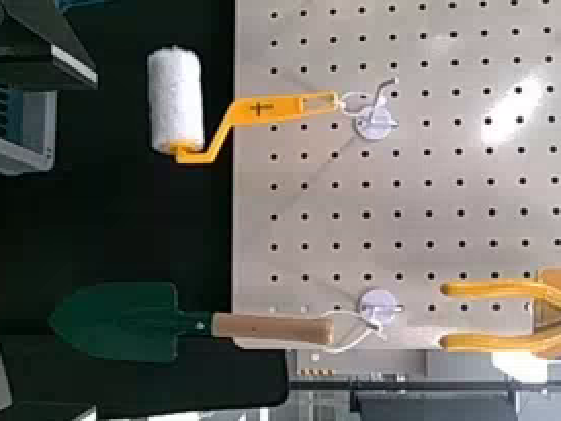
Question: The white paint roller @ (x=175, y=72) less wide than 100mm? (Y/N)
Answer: Y.

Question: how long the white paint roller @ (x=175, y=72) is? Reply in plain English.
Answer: Best guess, 82mm.

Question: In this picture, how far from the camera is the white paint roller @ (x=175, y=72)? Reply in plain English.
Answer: Roughly 362mm.

